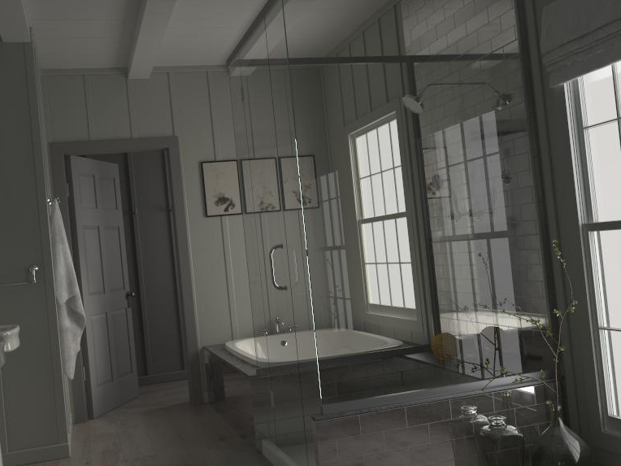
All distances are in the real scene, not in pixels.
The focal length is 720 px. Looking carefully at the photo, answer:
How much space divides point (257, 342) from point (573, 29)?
236cm

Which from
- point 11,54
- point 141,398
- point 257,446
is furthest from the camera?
point 141,398

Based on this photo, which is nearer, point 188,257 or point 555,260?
point 555,260

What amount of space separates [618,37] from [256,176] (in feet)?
6.13

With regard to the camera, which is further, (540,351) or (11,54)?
(11,54)

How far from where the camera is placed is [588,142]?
10.6 feet

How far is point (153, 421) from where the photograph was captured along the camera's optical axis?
210 inches

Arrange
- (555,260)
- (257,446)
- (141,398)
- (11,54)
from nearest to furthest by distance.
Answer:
(555,260) < (257,446) < (11,54) < (141,398)

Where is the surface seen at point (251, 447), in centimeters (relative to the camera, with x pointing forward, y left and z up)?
(438, 36, -131)

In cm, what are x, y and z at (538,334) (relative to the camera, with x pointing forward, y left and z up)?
(348, -109, -48)

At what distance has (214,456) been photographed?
4.27 meters

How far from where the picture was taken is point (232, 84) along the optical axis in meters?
4.23

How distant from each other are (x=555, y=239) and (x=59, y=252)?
10.0 feet

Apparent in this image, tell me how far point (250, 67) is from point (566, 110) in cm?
159

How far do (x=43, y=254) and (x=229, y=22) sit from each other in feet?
6.58

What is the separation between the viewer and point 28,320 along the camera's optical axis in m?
4.50

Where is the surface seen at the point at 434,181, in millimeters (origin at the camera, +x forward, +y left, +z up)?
(3353, -572, 237)

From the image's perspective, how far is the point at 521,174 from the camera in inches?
138

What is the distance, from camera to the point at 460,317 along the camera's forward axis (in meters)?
3.36

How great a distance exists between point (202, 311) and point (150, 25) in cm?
239

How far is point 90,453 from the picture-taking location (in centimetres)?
459

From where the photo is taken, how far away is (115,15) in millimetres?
4533

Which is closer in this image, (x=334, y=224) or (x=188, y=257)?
(x=334, y=224)
